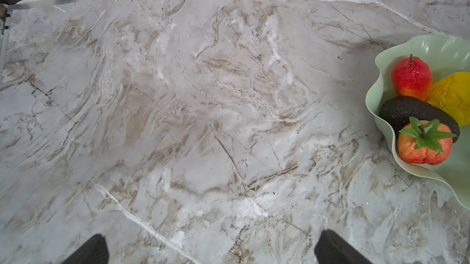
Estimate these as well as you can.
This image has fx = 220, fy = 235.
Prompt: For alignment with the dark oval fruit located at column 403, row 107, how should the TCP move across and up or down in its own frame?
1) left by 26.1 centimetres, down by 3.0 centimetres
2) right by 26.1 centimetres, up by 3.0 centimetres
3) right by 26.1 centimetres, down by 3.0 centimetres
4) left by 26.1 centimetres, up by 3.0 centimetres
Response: 3)

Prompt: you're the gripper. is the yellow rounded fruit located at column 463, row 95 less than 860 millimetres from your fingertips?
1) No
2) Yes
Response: 2)

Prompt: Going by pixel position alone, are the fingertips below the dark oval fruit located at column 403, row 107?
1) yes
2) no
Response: 1)

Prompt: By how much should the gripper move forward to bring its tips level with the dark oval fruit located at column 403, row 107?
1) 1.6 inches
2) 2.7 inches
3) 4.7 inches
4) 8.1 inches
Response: 4)

